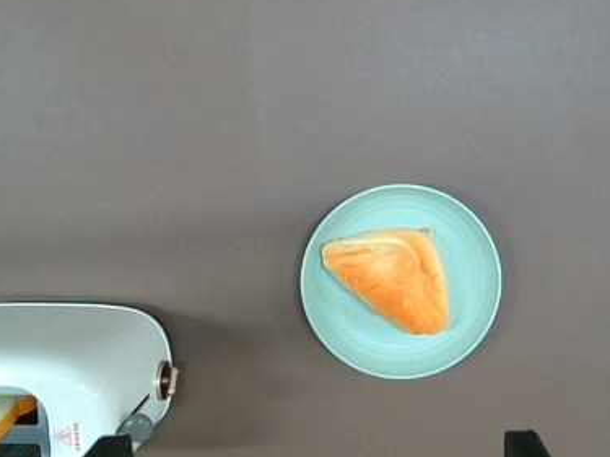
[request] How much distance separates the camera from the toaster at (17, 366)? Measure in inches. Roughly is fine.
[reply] 21 inches
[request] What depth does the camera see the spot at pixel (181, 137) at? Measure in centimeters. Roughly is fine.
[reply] 64 centimeters
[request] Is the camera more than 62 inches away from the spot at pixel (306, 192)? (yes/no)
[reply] no
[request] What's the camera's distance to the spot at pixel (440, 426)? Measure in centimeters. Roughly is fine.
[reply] 66 centimeters
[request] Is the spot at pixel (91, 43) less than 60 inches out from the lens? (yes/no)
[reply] yes
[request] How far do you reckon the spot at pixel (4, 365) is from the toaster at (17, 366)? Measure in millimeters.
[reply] 12 millimeters
